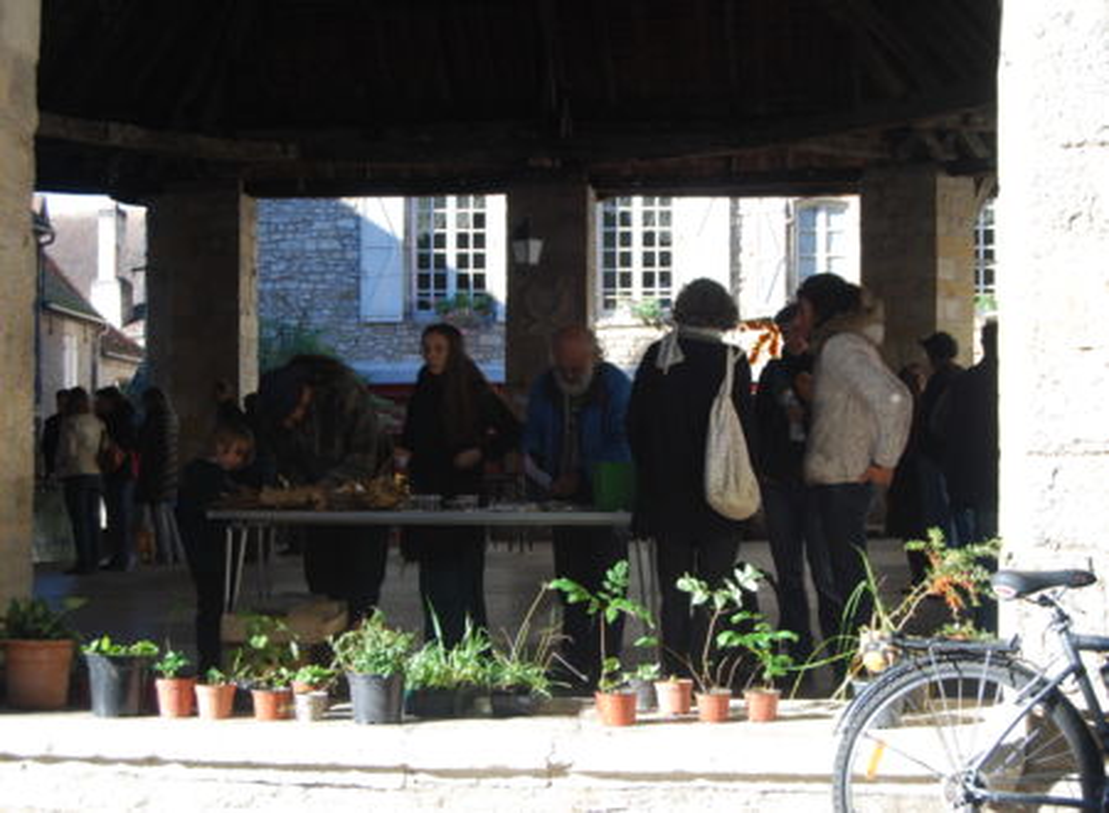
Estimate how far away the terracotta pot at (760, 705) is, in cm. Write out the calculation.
Endpoints: (744, 699), (779, 699)
True size: about 10.8 cm
Size in pixels = 779 - 744 = 35 px
Focal length: about 1600 px
Depth = focal length * true size / size in pixels = 1600 * 10.8 / 35 = 493.7 cm
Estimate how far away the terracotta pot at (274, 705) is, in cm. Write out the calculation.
Endpoints: (252, 705), (293, 705)
True size: about 12.6 cm
Size in pixels = 293 - 252 = 41 px
Depth = focal length * true size / size in pixels = 1600 * 12.6 / 41 = 491.7 cm
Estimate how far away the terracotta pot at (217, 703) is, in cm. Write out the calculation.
Endpoints: (194, 690), (236, 690)
True size: about 13.1 cm
Size in pixels = 236 - 194 = 42 px
Depth = focal length * true size / size in pixels = 1600 * 13.1 / 42 = 499.0 cm
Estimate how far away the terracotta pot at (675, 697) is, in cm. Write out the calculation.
Endpoints: (673, 677), (673, 716)
True size: about 12.4 cm
Size in pixels = 716 - 677 = 39 px
Depth = focal length * true size / size in pixels = 1600 * 12.4 / 39 = 508.7 cm
